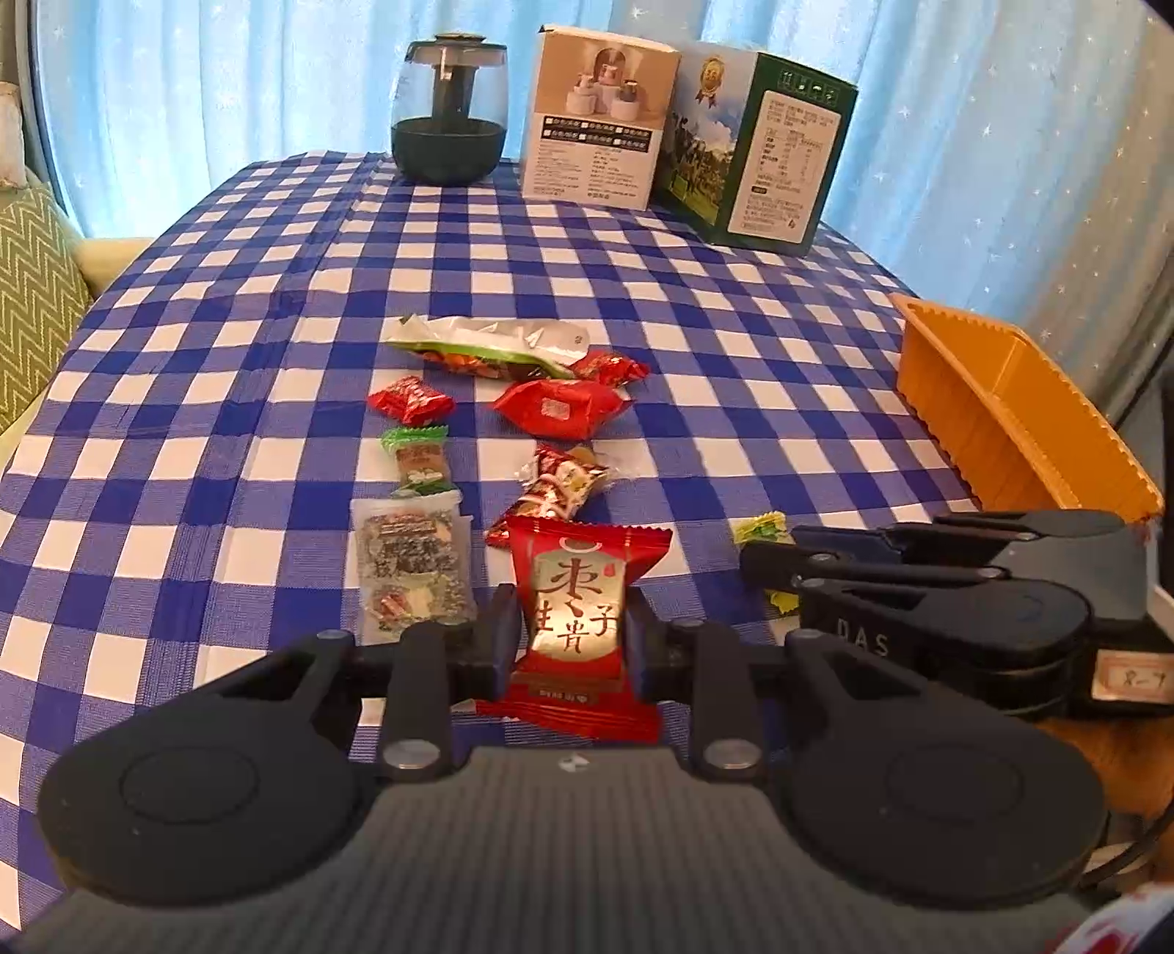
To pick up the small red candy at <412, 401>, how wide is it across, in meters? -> Something like 0.023 m.
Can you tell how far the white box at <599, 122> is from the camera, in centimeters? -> It's 46.2 cm away.
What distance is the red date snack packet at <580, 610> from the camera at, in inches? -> 5.4 in or so.
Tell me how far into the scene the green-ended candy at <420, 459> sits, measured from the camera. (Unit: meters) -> I'd estimate 0.228 m.
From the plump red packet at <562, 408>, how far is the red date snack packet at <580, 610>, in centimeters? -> My estimate is 13.1 cm.
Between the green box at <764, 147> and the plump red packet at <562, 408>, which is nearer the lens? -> It looks like the plump red packet is nearer.
